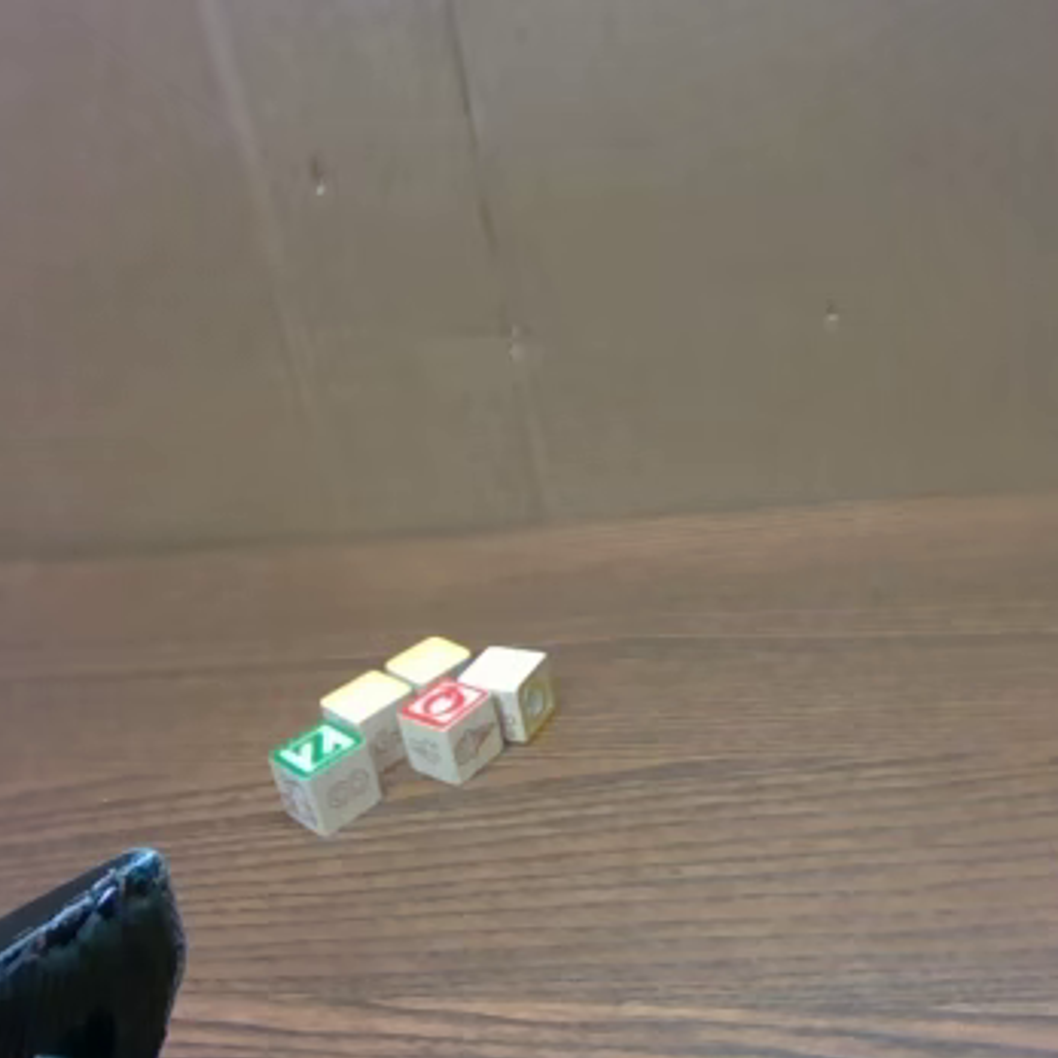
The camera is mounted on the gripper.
1. To centre the cream hammer-picture cube near (324, 763) in the shot, which way should the camera pan, right or left?
left
2. Is the cream hammer-picture cube near (324, 763) closer to the image's right edge than to its left edge?
no
